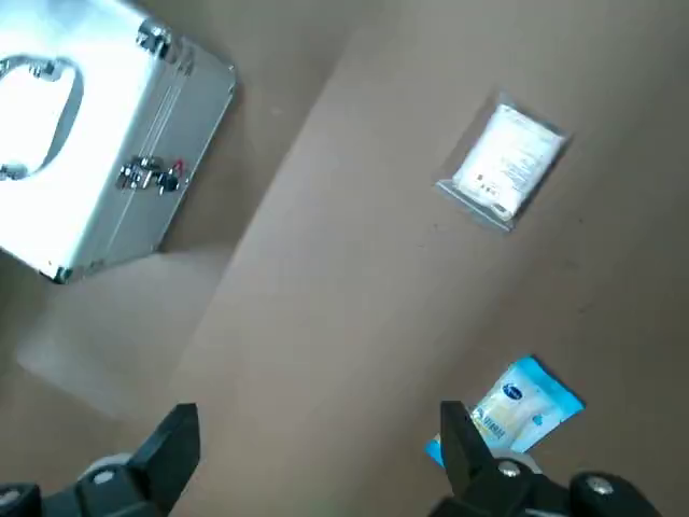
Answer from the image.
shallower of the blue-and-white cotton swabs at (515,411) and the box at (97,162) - The box
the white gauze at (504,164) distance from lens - 42.9 cm
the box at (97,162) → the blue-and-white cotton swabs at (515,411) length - 51.1 cm
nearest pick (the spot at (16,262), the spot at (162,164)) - The spot at (162,164)
